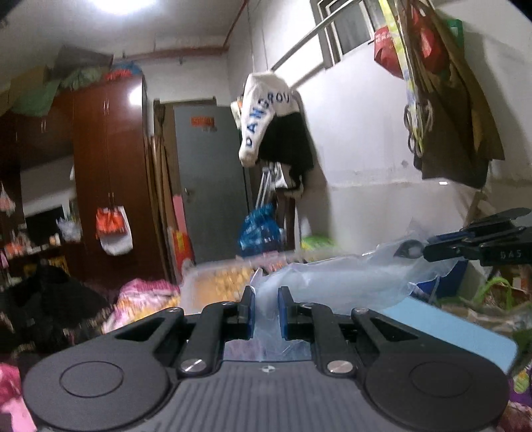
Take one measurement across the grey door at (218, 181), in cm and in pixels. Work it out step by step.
Physical size ≈ 75.9 cm
Edge pixels: (180, 186), (247, 178)
Size in pixels = √((247 − 180)² + (186 − 178)²) = 67 px
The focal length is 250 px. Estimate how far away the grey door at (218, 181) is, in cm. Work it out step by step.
Depth = focal length × physical size / size in pixels = 250 × 75.9 / 67 = 283.2 cm
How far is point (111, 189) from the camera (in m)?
1.988
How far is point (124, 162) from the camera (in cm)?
199.5
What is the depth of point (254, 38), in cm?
178.9
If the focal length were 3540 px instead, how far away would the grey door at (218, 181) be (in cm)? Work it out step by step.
Depth = focal length × physical size / size in pixels = 3540 × 75.9 / 67 = 4010.2 cm
